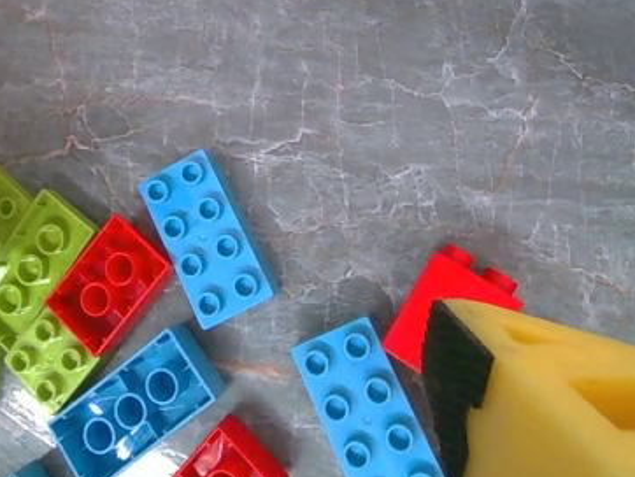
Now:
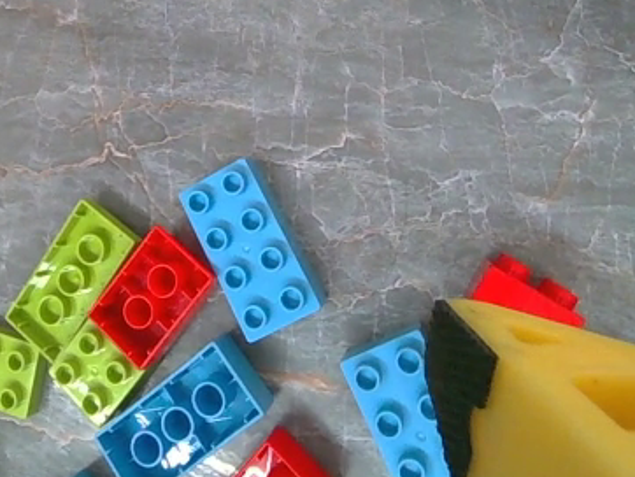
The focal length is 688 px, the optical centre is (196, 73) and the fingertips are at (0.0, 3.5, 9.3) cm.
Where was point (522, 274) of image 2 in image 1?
[467, 264]
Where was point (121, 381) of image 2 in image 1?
[76, 368]
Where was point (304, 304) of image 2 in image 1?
[257, 291]
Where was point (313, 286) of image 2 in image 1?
[266, 275]
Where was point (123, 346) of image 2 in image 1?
[79, 333]
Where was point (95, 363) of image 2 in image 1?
[51, 351]
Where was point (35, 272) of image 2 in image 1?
out of view
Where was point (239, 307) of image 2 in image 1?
[194, 294]
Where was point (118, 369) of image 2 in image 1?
[73, 356]
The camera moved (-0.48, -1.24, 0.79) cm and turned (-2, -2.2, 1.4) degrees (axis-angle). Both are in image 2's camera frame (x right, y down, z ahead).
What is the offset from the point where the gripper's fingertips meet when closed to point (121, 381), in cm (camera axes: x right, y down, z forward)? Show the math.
In image 1: (76, 368)
Lens distortion: small
Without the rotation = (76, 368) rotated by (2, 2.2, -1.4) degrees = (111, 341)
Shift in y = 341 - 381 = -40 px
Pixels from centre = 341 - 73 = 268 px
Depth = (focal length * move down - pixels from centre * move ahead) / shift = (688 * (-1.24) - 268 * 0.79) / (-40) = (-853.12 - 211.72) / (-40) = -1064.84 / (-40) = 26.6 cm
Right of the camera = (x - centre x) * depth / focal length = (121 - 196) * 26.6 / 688 = -2.9 cm
Down from the camera = (y - centre y) * depth / focal length = (381 - 73) * 26.6 / 688 = 11.9 cm
From the fingertips = (right, down, depth) - fingertips = (-2.9, 11.9, 26.6) - (0.0, 3.5, 9.3) = (-2.9, 8.4, 17.3) cm
Between the fingers? no
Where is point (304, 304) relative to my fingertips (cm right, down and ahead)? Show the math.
In image 1: (257, 291)
Lens distortion: small
Without the rotation = (257, 291) rotated by (2, 2.2, -1.4) degrees = (288, 264)
Shift in y = 264 - 304 = -40 px
Pixels from centre = 264 - 73 = 191 px
Depth = (focal length * move down - pixels from centre * move ahead) / shift = (688 * (-1.24) - 191 * 0.79) / (-40) = (-853.12 - 150.89) / (-40) = -1004.01 / (-40) = 25.1 cm
Right of the camera = (x - centre x) * depth / focal length = (304 - 196) * 25.1 / 688 = 3.9 cm
Down from the camera = (y - centre y) * depth / focal length = (304 - 73) * 25.1 / 688 = 8.4 cm
From the fingertips = (right, down, depth) - fingertips = (3.9, 8.4, 25.1) - (0.0, 3.5, 9.3) = (3.9, 4.9, 15.8) cm
Between the fingers? no
